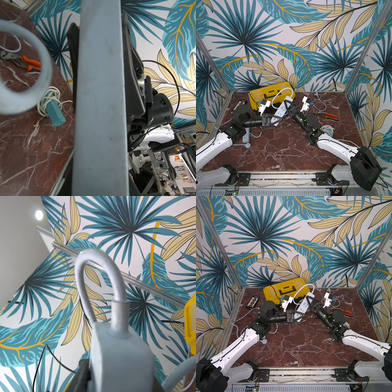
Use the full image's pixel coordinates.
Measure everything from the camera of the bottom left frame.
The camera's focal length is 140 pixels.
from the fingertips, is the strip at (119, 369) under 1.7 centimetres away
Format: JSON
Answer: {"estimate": false}
